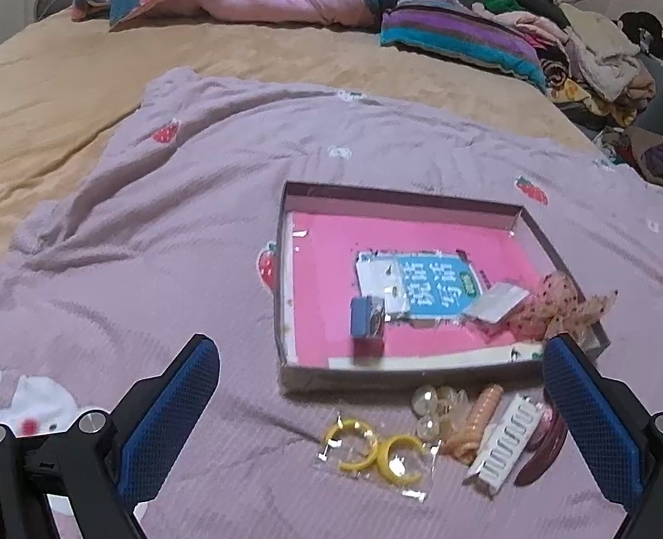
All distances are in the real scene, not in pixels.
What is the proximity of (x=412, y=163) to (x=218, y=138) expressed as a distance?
0.28m

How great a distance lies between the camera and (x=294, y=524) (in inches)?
8.59

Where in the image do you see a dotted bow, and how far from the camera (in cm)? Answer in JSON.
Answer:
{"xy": [565, 309], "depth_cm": 34.6}

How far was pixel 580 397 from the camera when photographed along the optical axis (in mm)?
82

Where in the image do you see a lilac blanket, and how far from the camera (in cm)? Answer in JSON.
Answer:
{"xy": [184, 240], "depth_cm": 37.6}

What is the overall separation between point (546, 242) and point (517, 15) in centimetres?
154.3

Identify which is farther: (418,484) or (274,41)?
(274,41)

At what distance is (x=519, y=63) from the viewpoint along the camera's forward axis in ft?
3.65

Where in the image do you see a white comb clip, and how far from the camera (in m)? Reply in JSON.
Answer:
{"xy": [505, 439], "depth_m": 0.247}

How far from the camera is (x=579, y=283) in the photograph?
0.42m

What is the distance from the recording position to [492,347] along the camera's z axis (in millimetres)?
341

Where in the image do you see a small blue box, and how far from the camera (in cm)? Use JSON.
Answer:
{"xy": [366, 317], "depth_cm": 29.2}

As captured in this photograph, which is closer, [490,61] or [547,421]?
[547,421]

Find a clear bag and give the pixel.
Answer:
[379, 452]

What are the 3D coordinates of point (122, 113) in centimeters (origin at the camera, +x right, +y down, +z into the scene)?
(-35.5, -24.6, 56.1)

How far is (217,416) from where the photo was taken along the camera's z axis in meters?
0.26

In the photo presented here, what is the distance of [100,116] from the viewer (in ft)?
1.81

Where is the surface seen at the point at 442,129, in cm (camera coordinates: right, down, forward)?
(19.9, -25.3, 67.1)

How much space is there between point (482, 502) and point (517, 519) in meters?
0.03

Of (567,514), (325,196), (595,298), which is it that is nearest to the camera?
(567,514)

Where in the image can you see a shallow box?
[285, 271]

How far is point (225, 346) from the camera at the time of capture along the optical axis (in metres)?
0.30

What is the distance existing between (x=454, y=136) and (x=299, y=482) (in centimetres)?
60.5
